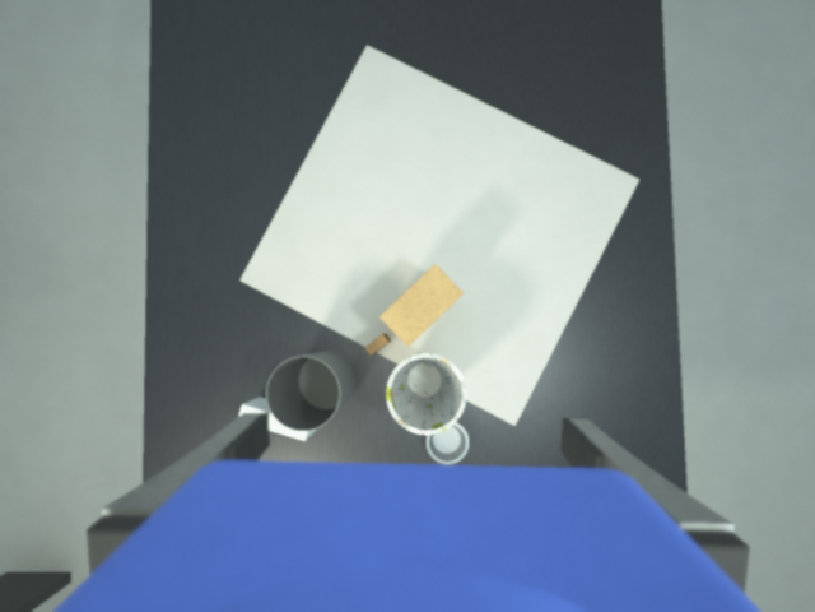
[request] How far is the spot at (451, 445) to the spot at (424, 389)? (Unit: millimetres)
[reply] 84
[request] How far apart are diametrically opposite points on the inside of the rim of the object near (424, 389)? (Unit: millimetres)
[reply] 78
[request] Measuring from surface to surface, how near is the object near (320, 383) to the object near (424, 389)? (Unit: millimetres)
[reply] 51
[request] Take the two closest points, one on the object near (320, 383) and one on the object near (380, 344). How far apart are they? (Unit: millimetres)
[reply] 35
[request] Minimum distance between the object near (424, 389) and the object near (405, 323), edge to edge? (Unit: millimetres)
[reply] 11
